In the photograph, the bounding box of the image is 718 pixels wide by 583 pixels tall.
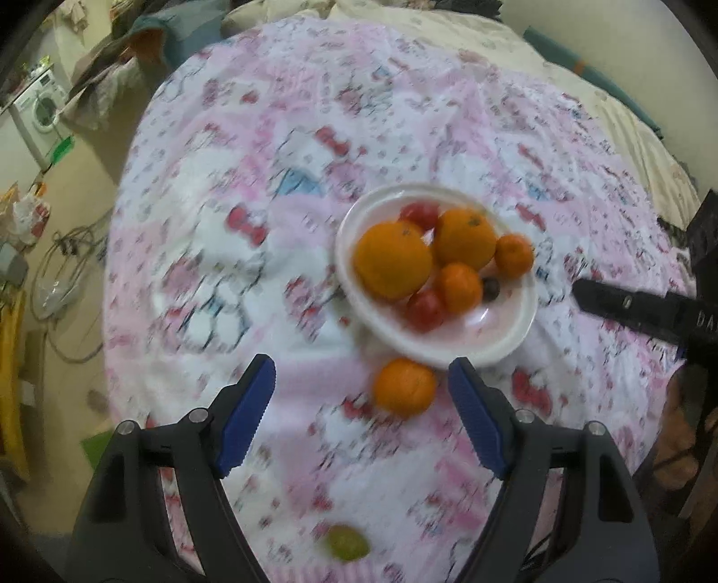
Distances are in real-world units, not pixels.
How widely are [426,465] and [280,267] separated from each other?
0.196 meters

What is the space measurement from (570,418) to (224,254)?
0.354m

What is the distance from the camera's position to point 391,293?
0.212m

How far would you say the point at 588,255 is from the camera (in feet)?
0.944

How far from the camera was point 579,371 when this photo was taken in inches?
8.14

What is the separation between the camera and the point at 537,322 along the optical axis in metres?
0.237

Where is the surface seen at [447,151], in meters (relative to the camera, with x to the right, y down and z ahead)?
(0.117, -0.184, 0.328)

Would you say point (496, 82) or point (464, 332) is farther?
point (496, 82)

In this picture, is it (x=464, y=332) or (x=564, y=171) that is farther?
(x=564, y=171)

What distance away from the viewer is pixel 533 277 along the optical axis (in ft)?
0.792

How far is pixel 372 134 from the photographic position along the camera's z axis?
12.11 inches

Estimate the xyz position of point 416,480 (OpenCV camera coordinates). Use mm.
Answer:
(42, 146, 169)

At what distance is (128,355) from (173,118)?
295 mm

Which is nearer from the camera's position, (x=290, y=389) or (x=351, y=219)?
(x=290, y=389)

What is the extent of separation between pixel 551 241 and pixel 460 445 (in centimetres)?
25.9

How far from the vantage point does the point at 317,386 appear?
19.1 cm

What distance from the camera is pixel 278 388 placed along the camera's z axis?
0.184 metres

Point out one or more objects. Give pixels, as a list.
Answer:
- green grape [346,546]
